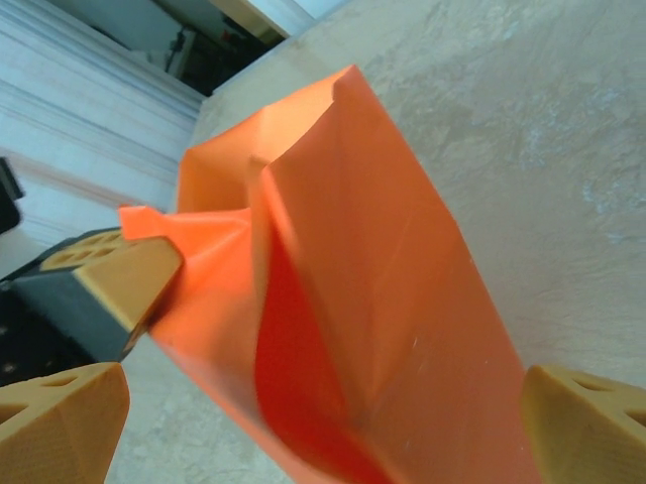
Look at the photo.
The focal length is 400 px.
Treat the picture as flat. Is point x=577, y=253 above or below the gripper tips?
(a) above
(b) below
(a)

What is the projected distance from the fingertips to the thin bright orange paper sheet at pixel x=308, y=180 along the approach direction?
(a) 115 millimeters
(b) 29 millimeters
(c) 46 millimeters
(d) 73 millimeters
(b)

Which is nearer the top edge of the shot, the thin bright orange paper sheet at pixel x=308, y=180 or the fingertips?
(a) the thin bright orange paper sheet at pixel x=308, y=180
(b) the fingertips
(a)

